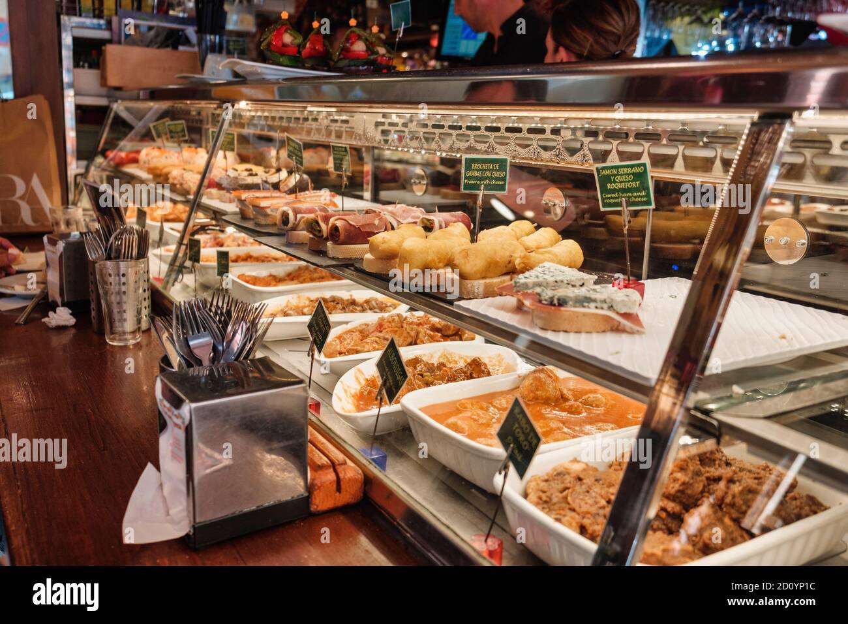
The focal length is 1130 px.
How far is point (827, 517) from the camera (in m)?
0.95
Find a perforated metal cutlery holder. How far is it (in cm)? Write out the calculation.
Location: (124, 293)
Opposite edges: (119, 260), (130, 330)
Size in the image = sqrt((130 - 119)^2 + (330 - 260)^2) = 71 px
Physical size: about 10.0 cm
Distance = focal length * physical size / size in the image = 1130 * 10.0 / 71 = 159.2 cm
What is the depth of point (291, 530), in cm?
106.7
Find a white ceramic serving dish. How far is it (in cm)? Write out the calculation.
Location: (458, 444)
Opposite edges: (400, 400), (633, 427)
Size in the image = sqrt((633 - 400)^2 + (427 - 400)^2) = 235 px
Physical size: about 23.1 cm
Distance = focal length * physical size / size in the image = 1130 * 23.1 / 235 = 111.1 cm
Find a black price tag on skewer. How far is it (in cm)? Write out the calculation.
Location: (317, 333)
Opposite edges: (310, 387), (321, 301)
Size in the image = sqrt((321 - 310)^2 + (387 - 301)^2) = 87 px
Physical size: about 9.7 cm
Distance = focal length * physical size / size in the image = 1130 * 9.7 / 87 = 126.0 cm
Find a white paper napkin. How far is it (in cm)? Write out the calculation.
Location: (163, 487)
Opposite edges: (149, 542), (161, 382)
Size in the image = sqrt((161 - 149)^2 + (542 - 382)^2) = 160 px
Physical size: about 14.9 cm
Distance = focal length * physical size / size in the image = 1130 * 14.9 / 160 = 105.2 cm
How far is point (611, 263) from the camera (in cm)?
129.3
